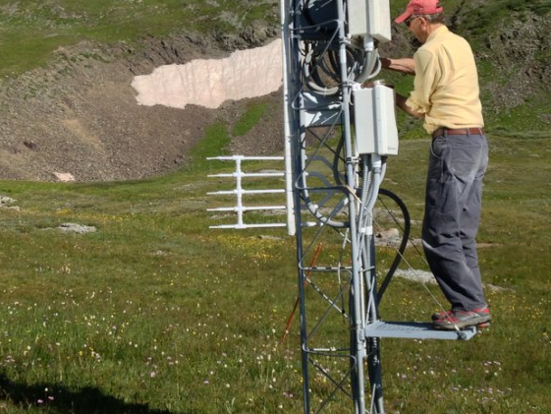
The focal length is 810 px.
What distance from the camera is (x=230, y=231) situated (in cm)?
3570

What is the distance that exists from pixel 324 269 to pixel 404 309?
38.0 ft

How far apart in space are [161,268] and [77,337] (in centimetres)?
961

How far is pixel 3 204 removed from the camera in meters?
42.1

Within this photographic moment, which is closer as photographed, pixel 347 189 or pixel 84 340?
pixel 347 189

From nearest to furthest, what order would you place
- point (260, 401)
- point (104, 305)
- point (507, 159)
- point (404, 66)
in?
point (404, 66) → point (260, 401) → point (104, 305) → point (507, 159)

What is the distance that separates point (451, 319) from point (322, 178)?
2195mm

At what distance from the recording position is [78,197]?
50.0m

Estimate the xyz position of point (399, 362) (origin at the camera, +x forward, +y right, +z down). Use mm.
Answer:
(15888, 2277, 2869)

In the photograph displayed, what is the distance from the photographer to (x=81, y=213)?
132 ft

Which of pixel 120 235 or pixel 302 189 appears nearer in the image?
pixel 302 189

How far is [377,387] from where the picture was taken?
9.72m

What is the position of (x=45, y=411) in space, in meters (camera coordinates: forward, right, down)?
(11.59, -3.28, 2.90)

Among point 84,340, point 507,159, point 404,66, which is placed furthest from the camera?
point 507,159

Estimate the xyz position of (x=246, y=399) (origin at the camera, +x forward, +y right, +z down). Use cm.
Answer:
(1294, -48, 296)

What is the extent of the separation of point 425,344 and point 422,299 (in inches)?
178

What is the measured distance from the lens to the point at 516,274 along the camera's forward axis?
27.6m

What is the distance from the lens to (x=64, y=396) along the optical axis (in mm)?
12379

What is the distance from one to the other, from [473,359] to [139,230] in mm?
19263

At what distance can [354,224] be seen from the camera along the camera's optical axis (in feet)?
30.0

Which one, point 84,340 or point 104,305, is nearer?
point 84,340

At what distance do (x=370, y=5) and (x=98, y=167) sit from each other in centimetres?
7200

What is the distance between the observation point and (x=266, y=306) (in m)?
20.4
